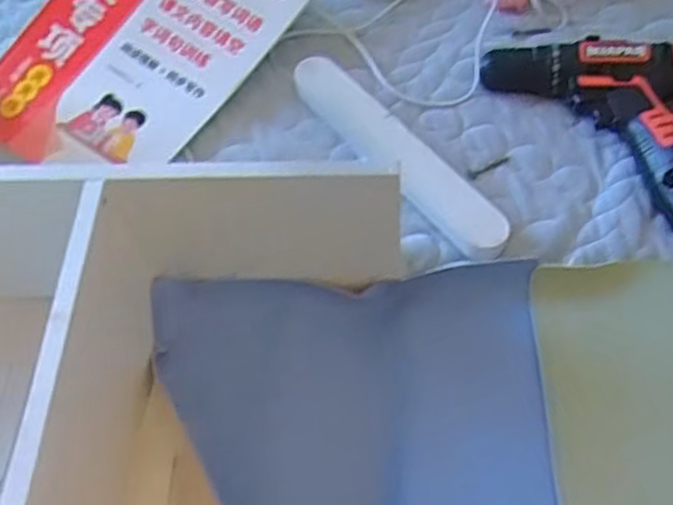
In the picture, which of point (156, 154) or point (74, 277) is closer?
point (74, 277)

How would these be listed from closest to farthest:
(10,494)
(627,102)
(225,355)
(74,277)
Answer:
1. (10,494)
2. (74,277)
3. (225,355)
4. (627,102)

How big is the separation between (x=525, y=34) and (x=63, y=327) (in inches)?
20.07

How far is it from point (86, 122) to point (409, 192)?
0.985ft

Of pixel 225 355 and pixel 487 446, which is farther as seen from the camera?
pixel 225 355

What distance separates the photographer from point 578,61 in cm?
65.5

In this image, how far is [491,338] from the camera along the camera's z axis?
0.532m

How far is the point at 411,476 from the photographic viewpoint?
50.8 centimetres

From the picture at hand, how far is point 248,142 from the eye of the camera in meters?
0.681

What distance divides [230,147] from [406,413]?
292mm

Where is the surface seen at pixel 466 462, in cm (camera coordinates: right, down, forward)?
(8.6, 13.9, 50.0)

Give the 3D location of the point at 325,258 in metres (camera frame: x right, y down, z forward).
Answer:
(-0.008, 0.005, 0.573)

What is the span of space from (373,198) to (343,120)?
14.6 centimetres

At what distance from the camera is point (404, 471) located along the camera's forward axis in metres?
0.510

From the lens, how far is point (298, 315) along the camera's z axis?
1.874ft

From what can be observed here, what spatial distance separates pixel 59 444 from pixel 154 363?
0.087m

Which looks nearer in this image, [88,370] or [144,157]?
[88,370]

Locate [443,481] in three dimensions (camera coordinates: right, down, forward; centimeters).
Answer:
(7.0, 15.1, 49.9)

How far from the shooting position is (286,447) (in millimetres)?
535

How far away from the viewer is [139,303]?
550mm

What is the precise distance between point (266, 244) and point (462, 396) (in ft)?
0.597

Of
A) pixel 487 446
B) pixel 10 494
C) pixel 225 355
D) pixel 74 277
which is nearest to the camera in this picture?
pixel 10 494

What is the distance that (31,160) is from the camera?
687 millimetres
